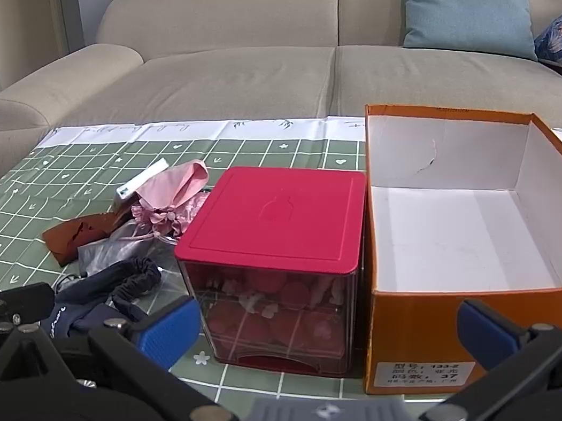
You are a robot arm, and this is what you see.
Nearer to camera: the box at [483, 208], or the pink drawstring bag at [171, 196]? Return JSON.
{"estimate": "pink drawstring bag"}

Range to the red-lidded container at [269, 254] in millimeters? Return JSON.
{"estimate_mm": 236}

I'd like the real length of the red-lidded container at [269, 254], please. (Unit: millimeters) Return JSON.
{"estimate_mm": 159}

